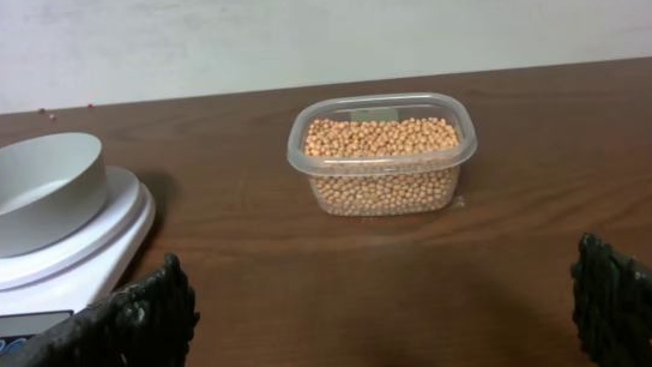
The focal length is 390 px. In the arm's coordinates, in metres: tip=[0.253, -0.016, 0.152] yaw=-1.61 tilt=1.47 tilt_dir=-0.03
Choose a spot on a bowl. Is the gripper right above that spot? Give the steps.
Bowl: pixel (48, 169)
Where the gripper would land: below the picture
Offset right in the picture ≈ -0.306 m
Offset up in the picture ≈ 0.228 m
Picture right, in the arm's axes = (cos(yaw), sin(yaw)) = (cos(-1.61), sin(-1.61)) = (-0.039, -0.999)
Picture up, in the arm's axes = (-sin(yaw), cos(yaw)) = (0.999, -0.039)
Move = offset right * picture right + offset up * picture up = -0.306 * (-0.039, -0.999) + 0.228 * (0.999, -0.039) = (0.240, 0.297) m
New position = tip + move = (0.253, -0.016) + (0.240, 0.297) = (0.493, 0.281) m
Length of the move = sqrt(0.240^2 + 0.297^2) = 0.382 m
Lined up (within 0.02 m)? 0.382 >= 0.02, so no
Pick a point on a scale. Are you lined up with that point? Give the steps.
Scale: pixel (48, 281)
Where the gripper would land: below the picture
Offset right in the picture ≈ -0.249 m
Offset up in the picture ≈ 0.130 m
Picture right, in the arm's axes = (cos(yaw), sin(yaw)) = (cos(-1.61), sin(-1.61)) = (-0.039, -0.999)
Picture up, in the arm's axes = (-sin(yaw), cos(yaw)) = (0.999, -0.039)
Move = offset right * picture right + offset up * picture up = -0.249 * (-0.039, -0.999) + 0.130 * (0.999, -0.039) = (0.140, 0.244) m
New position = tip + move = (0.253, -0.016) + (0.140, 0.244) = (0.393, 0.228) m
Length of the move = sqrt(0.140^2 + 0.244^2) = 0.281 m
Lined up (within 0.02 m)? 0.281 >= 0.02, so no
